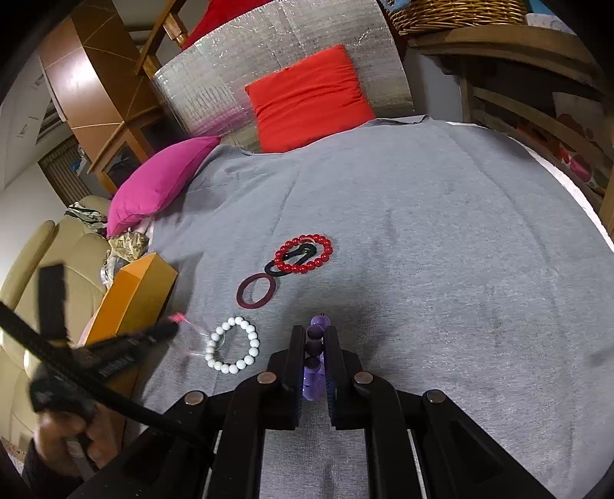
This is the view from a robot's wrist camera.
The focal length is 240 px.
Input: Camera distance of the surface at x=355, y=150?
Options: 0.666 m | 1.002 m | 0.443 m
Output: 0.443 m
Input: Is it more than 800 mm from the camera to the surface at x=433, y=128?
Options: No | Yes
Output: No
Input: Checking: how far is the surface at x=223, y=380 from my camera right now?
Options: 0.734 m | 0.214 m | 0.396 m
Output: 0.214 m
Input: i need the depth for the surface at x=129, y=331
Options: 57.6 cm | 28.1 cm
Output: 28.1 cm
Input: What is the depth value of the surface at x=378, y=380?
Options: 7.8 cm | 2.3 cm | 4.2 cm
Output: 7.8 cm
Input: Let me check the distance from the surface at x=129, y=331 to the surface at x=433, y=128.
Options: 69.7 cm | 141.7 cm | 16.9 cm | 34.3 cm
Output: 69.7 cm
